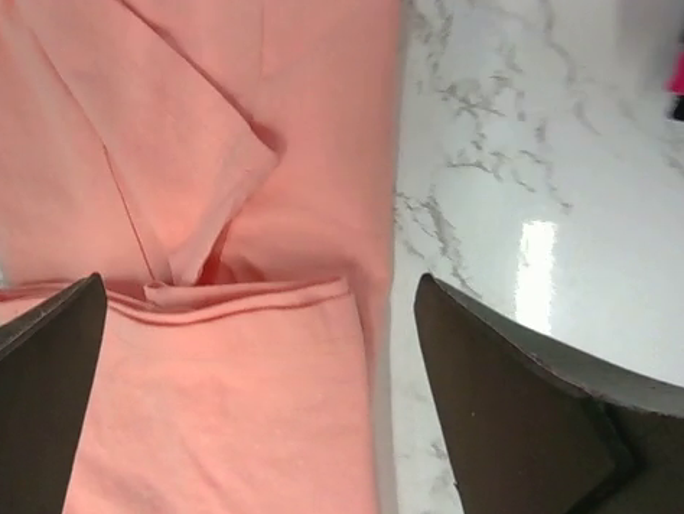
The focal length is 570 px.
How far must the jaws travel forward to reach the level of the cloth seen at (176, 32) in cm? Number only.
16.0
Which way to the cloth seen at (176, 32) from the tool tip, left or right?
left
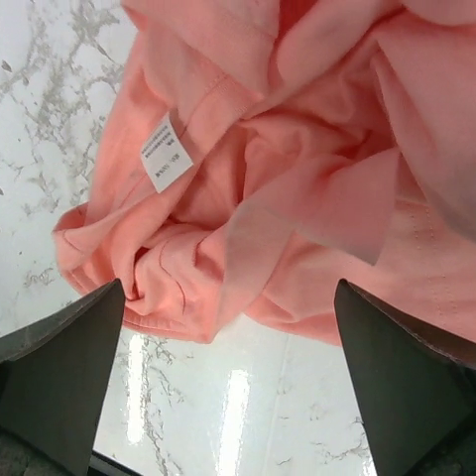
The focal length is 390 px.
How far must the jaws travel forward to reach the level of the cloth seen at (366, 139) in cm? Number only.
6.9
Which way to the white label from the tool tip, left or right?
left
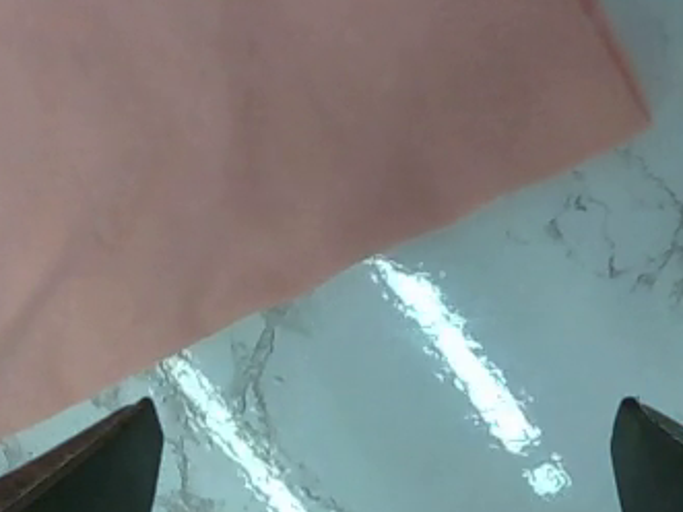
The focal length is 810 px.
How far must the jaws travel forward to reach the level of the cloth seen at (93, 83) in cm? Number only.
9.5
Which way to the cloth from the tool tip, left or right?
left
